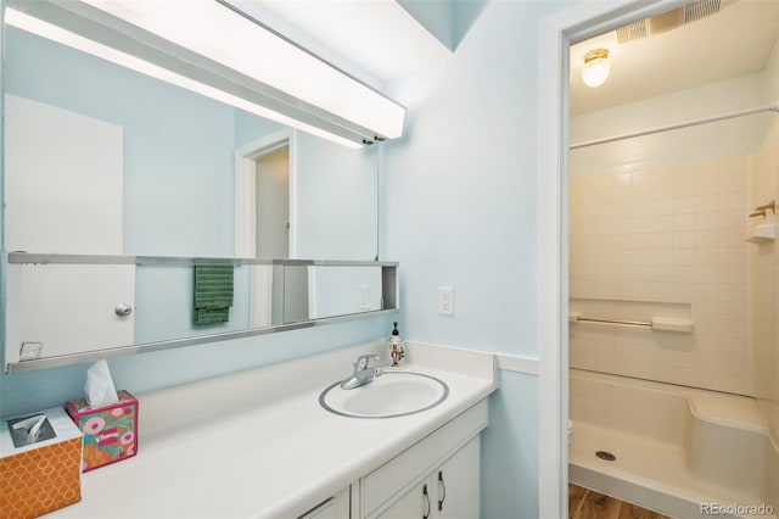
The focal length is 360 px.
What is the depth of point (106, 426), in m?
0.759
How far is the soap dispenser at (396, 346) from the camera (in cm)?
152.3
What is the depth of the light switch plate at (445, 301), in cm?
146.8
